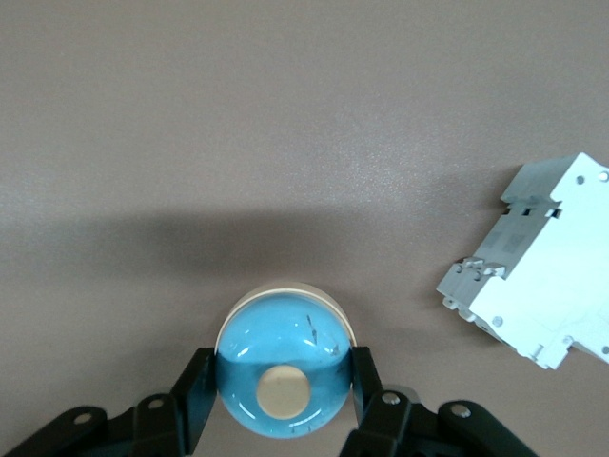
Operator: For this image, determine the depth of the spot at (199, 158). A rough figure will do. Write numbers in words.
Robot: Six inches.
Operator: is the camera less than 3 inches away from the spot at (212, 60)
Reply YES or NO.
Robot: NO.
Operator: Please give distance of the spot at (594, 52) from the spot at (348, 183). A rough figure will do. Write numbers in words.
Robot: Five inches.
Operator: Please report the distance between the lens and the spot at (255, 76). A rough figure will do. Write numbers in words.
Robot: Six inches.
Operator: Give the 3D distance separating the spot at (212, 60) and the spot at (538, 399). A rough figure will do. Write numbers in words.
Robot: Nine inches.
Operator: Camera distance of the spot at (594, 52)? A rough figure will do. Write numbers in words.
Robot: Six inches.
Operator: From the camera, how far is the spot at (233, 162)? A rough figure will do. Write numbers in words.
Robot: Six inches.
